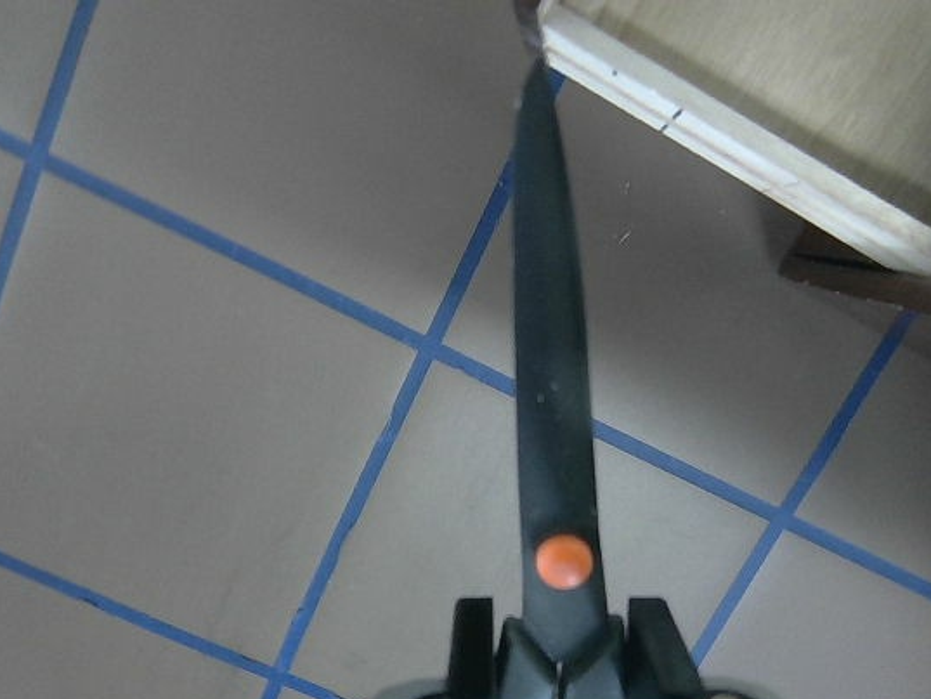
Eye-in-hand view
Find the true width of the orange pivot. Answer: Just about 0.010 metres.
